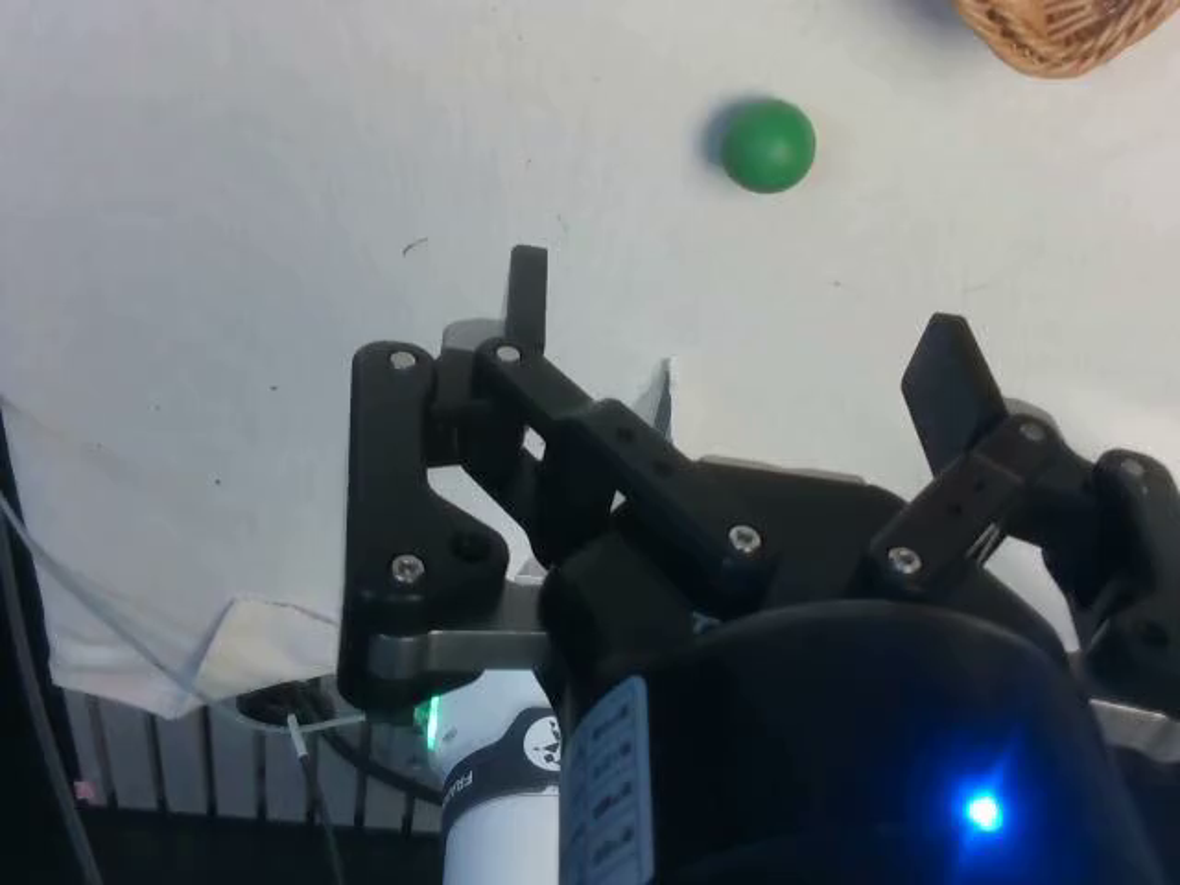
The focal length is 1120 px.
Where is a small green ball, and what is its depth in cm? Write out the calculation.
Position in the image: (767, 148)
Endpoints: (727, 133), (811, 161)
Size in the image = sqrt((811 - 727)^2 + (161 - 133)^2) = 89 px
Actual size ≈ 4.0 cm
Depth = focal length * actual size / size in the image = 1120 * 4.0 / 89 = 50.3 cm
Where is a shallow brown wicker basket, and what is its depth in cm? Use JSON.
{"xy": [1051, 37], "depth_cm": 45.4}
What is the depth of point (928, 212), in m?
0.573
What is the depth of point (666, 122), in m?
0.540
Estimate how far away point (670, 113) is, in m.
0.537
